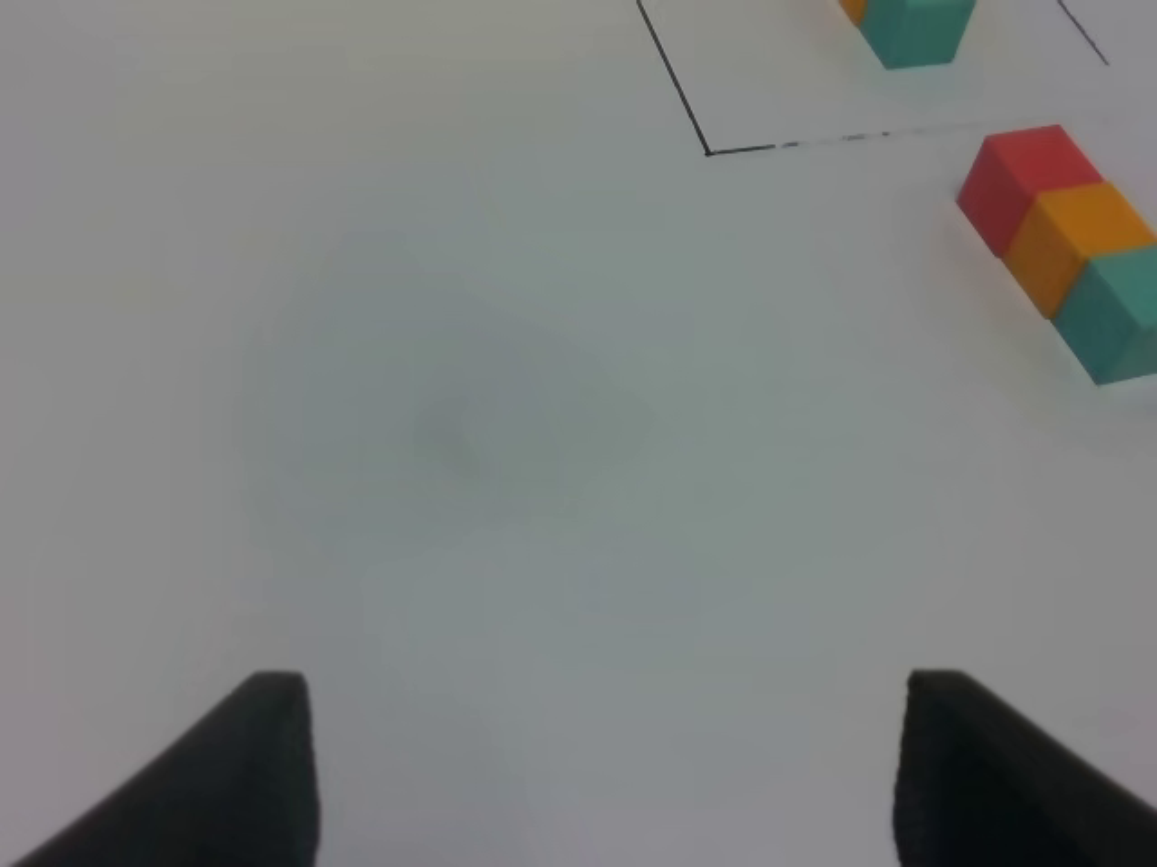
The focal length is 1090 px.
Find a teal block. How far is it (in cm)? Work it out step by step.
Pixel: (1107, 320)
Endpoints: (1105, 257), (1105, 382)
Size in the image = 382 − 257 = 125 px
Physical size ≈ 5.0 cm
Depth = focal length × physical size / size in the image = 1090 × 5.0 / 125 = 43.6 cm
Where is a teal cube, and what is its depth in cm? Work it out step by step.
Pixel: (906, 31)
Endpoints: (863, 34), (962, 34)
Size in the image = 962 − 863 = 99 px
Physical size ≈ 5.1 cm
Depth = focal length × physical size / size in the image = 1090 × 5.1 / 99 = 56.2 cm
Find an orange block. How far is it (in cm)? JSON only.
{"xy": [1074, 224], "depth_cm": 45.6}
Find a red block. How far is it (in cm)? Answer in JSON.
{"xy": [1022, 163], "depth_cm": 47.9}
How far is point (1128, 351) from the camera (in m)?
0.438
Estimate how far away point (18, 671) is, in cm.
35.1
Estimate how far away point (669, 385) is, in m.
0.443
